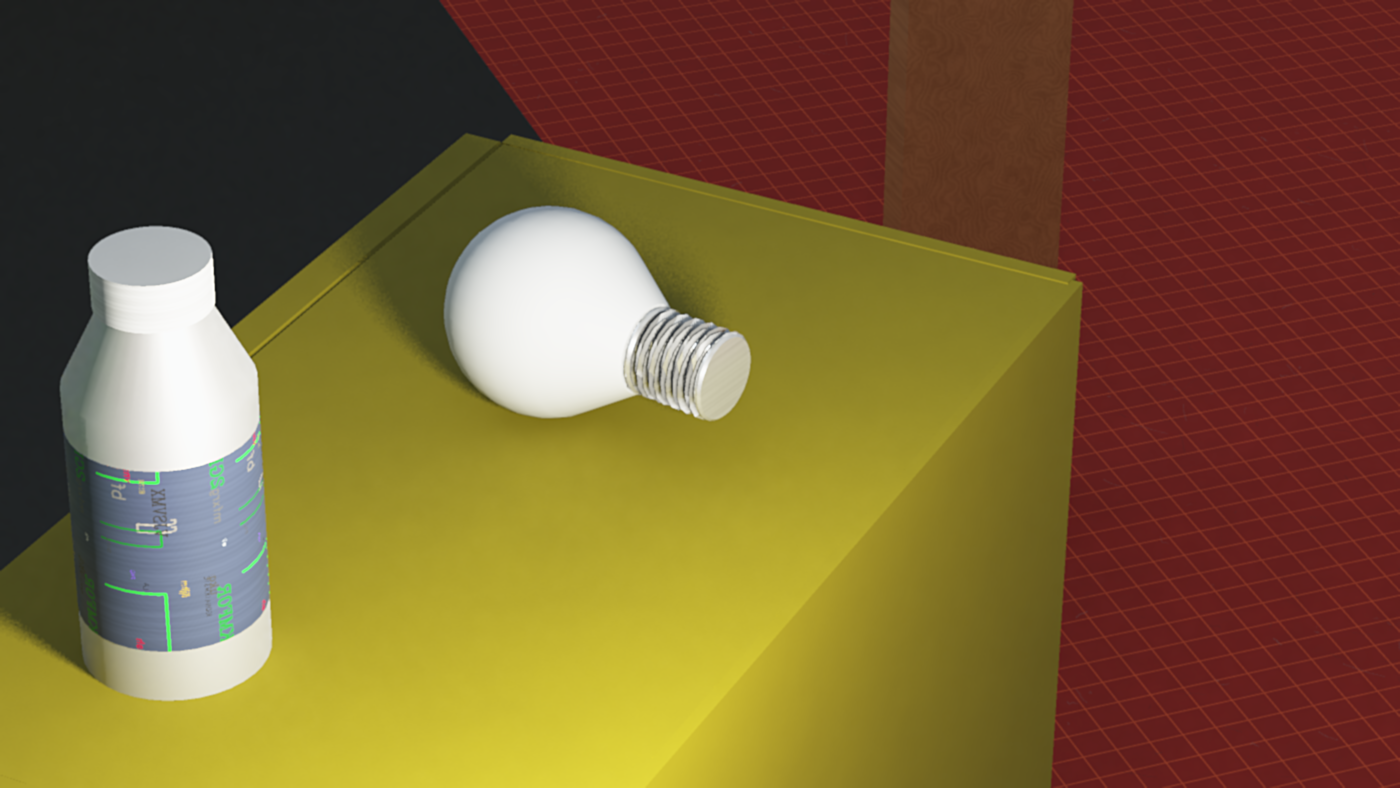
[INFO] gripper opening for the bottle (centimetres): 4.8
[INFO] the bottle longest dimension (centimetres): 12.2
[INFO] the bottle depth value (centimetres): 101.8
